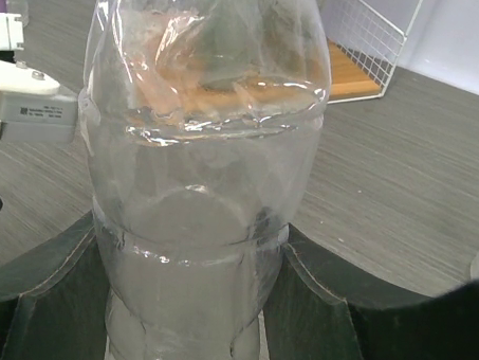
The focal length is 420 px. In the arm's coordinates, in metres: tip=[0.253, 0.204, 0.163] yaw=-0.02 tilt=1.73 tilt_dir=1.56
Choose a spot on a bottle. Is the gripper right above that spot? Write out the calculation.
Bottle: at (204, 96)
Spot straight below the gripper: (187, 214)
Offset right in the image: about 0.002 m
Offset up in the image: about -0.026 m (as if seen from straight overhead; perspective puts the point's pixel above the landing spot)
Image right, in the arm's axes = (cos(yaw), sin(yaw)) = (cos(-0.02), sin(-0.02)) = (1.000, -0.020)
Image up, in the arm's axes = (-sin(yaw), cos(yaw)) = (0.020, 1.000)
Move = offset right * image right + offset up * image up = 0.002 * (1.000, -0.020) + (-0.026) * (0.020, 1.000) = (0.001, -0.026) m
Goal = tip + move = (0.253, 0.204) + (0.001, -0.026) = (0.254, 0.178) m
Distance to move = sqrt(0.001^2 + (-0.026)^2) = 0.026 m
Lined up (within 0.02 m)? 0.026 >= 0.02, so no
